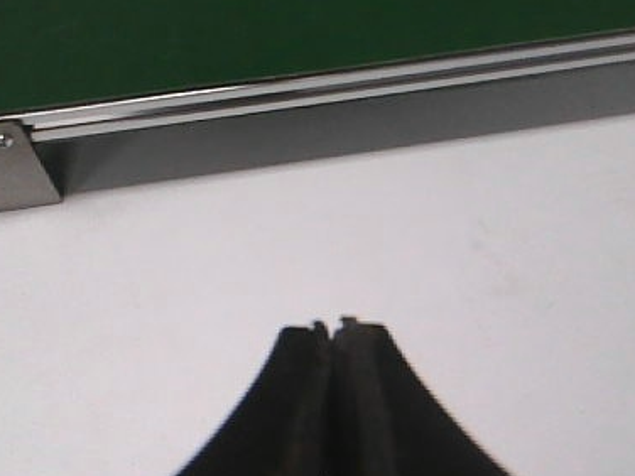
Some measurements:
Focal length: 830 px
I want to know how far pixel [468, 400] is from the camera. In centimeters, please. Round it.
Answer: 35 cm
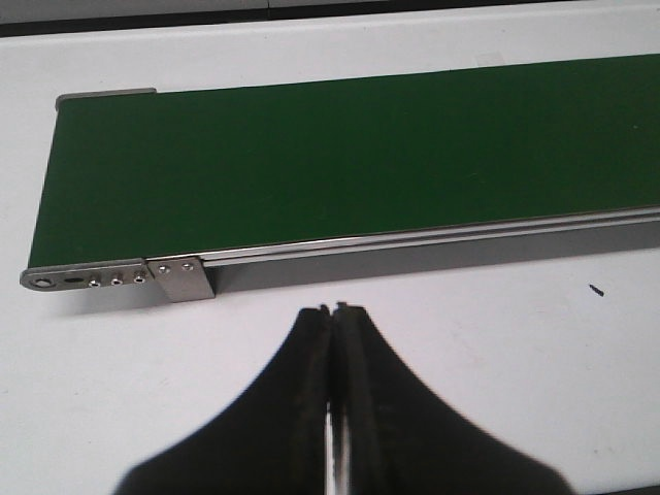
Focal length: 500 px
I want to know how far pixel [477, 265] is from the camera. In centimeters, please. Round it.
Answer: 42 cm
